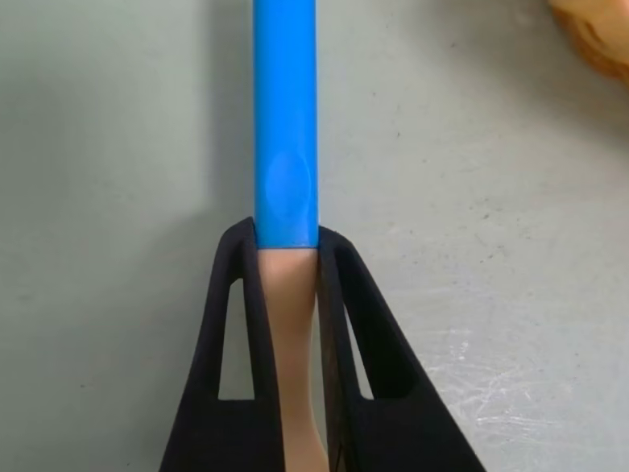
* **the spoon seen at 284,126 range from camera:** 0.114 metres
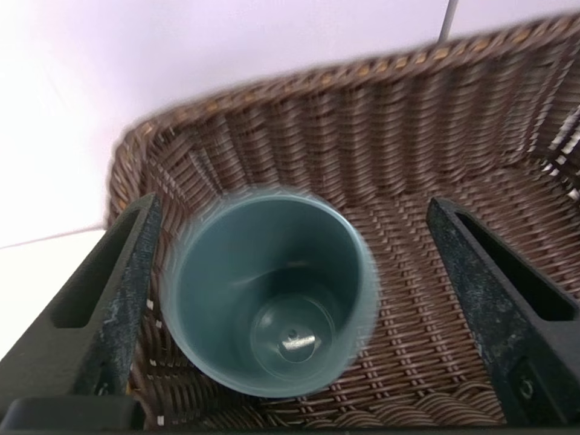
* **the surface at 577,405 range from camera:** 0.068 metres
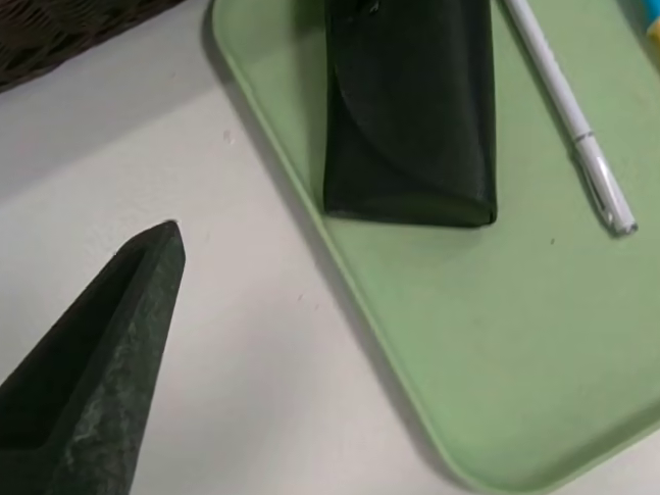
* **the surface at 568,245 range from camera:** 0.284 metres
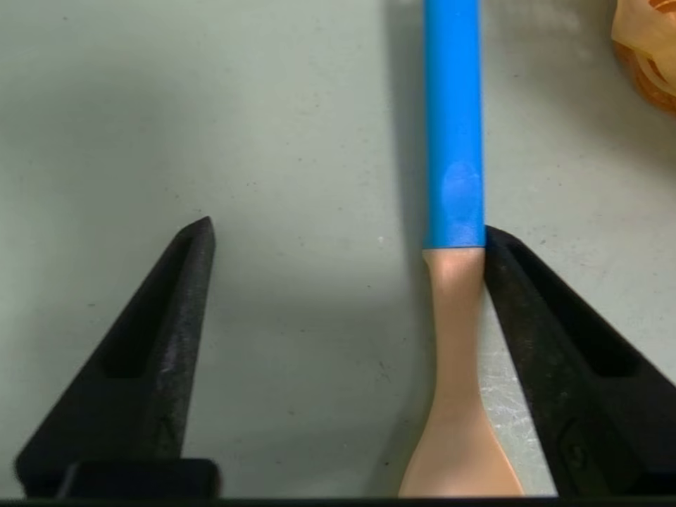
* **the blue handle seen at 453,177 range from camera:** 0.113 metres
